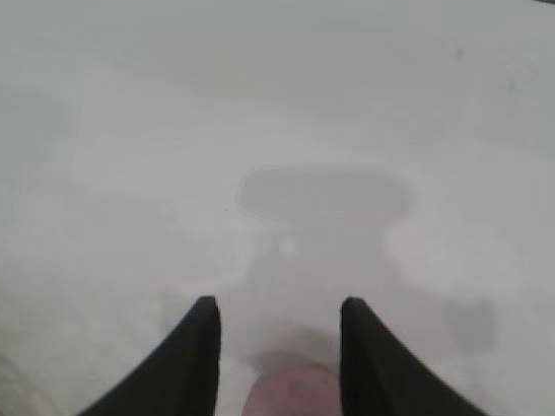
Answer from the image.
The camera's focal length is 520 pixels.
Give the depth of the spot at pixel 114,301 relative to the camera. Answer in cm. 31.1
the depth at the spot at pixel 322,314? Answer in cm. 29.7
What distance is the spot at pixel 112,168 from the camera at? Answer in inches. 12.6
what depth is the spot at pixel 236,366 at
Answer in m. 0.299
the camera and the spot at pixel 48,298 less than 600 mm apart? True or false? true
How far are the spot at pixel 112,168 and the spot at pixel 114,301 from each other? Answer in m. 0.080
